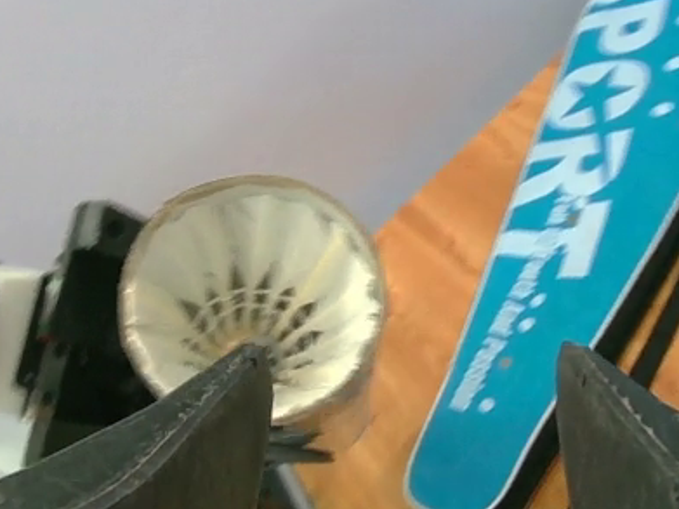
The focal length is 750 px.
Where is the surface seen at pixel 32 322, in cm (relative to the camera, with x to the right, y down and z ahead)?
(-12.4, 2.8, 31.7)

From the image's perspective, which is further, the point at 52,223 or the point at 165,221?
the point at 52,223

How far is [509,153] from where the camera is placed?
2.565 feet

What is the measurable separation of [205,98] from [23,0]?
0.180 meters

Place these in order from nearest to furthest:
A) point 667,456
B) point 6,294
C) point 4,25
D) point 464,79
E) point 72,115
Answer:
point 667,456 → point 6,294 → point 4,25 → point 72,115 → point 464,79

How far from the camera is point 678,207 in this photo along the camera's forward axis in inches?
22.47

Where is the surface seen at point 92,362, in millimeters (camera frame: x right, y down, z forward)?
(-107, 47, 337)

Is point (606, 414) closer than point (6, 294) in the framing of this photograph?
Yes

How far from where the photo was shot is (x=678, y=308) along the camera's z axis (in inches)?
20.87

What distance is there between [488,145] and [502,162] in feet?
0.145

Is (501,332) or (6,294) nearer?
(6,294)

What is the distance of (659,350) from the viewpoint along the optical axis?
1.699ft

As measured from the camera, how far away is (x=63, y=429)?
1.046 feet

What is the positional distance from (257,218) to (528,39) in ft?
2.518

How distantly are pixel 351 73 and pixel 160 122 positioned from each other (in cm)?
20.9

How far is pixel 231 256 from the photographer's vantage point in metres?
0.199

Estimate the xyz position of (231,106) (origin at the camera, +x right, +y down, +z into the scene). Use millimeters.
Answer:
(-108, -152, 791)

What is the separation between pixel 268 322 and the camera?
0.198 metres

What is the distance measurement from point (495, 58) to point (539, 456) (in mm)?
526

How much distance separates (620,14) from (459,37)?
179 mm

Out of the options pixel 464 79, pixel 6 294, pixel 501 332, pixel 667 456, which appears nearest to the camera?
pixel 667 456

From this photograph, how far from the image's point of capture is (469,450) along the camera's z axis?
549mm

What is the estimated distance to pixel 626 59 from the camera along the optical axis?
73.2 cm
